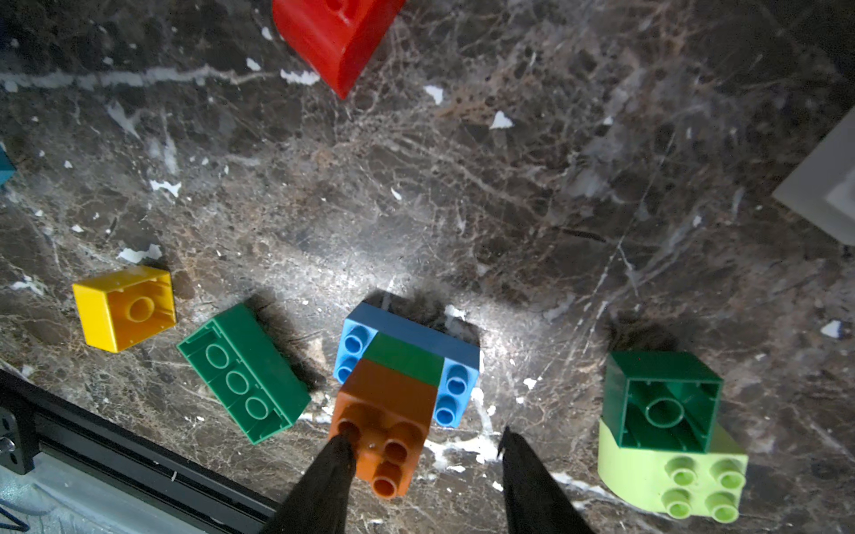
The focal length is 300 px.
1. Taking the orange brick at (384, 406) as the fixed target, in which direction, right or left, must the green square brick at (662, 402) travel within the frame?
left
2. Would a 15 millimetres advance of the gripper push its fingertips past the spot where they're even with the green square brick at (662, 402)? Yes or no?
no
